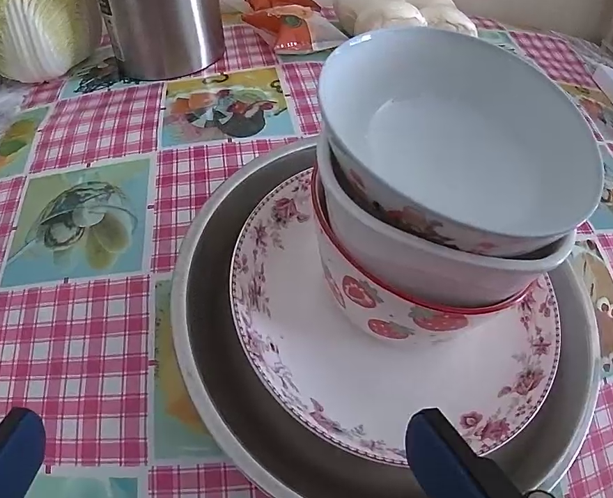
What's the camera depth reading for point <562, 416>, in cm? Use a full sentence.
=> From the lens, point <562, 416> is about 17.7 centimeters away.
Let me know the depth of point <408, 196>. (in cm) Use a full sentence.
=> From where the picture was taken, point <408, 196> is about 12.1 centimeters away.
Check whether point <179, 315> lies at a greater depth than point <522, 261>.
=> yes
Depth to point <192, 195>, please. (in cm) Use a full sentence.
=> Measured from the camera, point <192, 195> is 31.7 centimeters away.
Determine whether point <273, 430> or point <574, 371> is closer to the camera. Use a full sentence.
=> Of point <574, 371> and point <273, 430>, the one nearer the lens is point <273, 430>.
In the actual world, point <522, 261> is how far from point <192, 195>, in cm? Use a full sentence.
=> The distance of point <522, 261> from point <192, 195> is about 24.8 centimeters.
